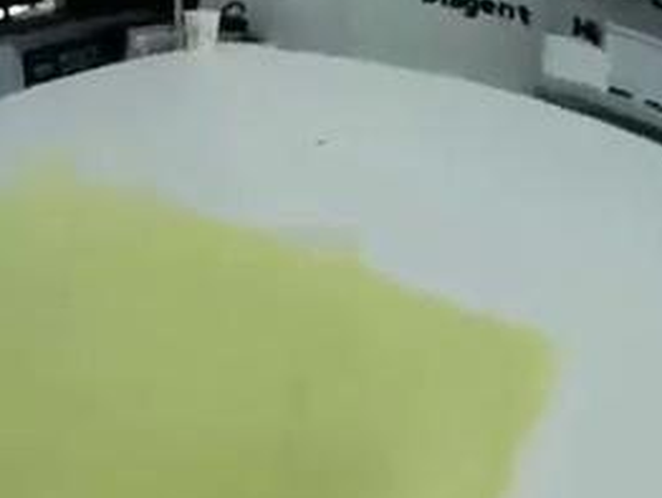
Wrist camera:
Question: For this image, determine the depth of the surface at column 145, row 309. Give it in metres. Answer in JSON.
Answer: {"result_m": 0.231}

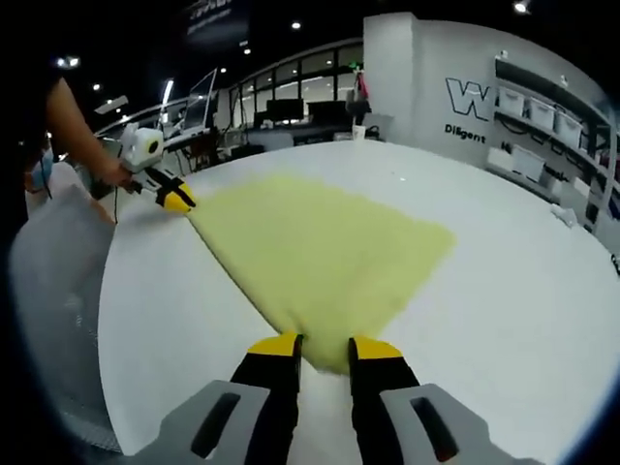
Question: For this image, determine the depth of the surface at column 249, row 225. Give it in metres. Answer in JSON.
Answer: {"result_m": 0.252}

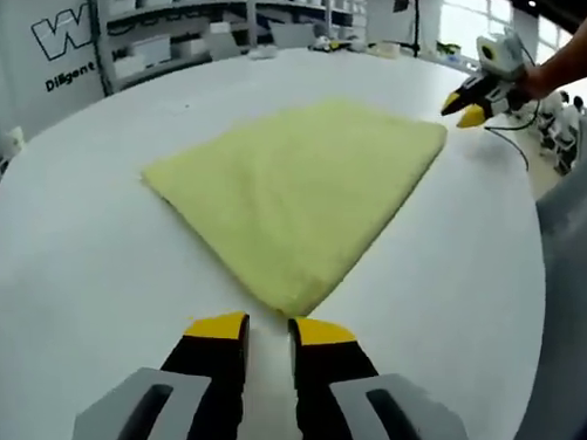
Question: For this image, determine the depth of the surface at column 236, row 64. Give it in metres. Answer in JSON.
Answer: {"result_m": 0.803}

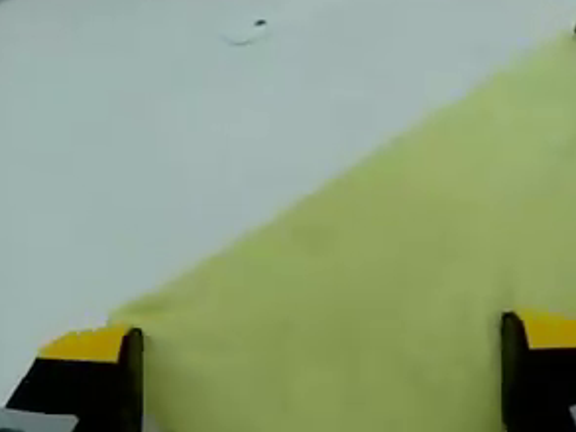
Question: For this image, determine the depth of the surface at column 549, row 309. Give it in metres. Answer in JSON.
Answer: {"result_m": 0.122}

